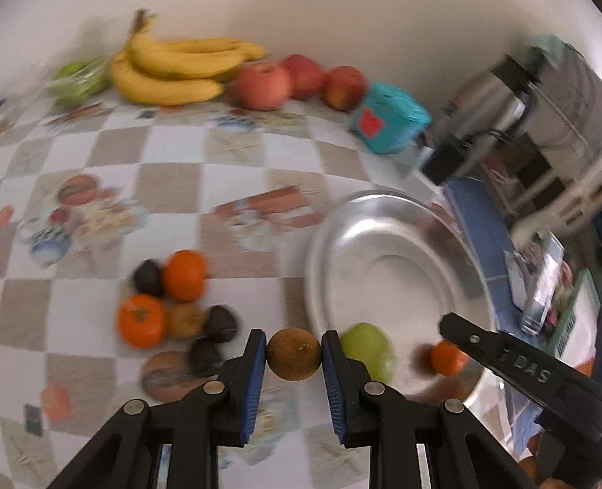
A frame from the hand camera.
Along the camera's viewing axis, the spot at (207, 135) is 27 centimeters out.
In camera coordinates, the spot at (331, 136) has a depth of 34 centimeters.
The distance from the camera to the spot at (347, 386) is 8 centimeters.
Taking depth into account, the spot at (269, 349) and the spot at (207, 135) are 25 centimeters apart.
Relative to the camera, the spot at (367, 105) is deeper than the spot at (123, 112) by 8 centimeters.
